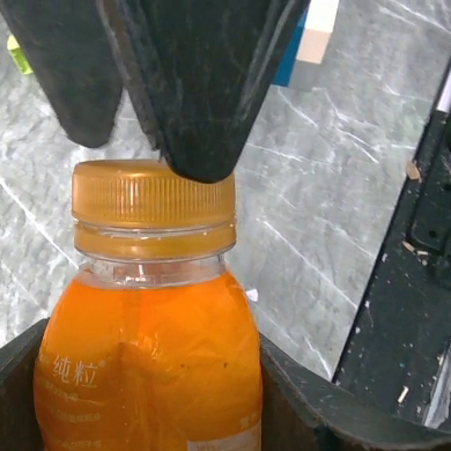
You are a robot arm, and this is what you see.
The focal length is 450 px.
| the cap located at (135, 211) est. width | 0.8 inches |
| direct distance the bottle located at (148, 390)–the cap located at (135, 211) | 1.5 inches |
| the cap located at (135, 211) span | 1.5 inches |
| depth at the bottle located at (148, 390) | 3.8 inches |
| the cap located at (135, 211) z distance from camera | 3.7 inches |
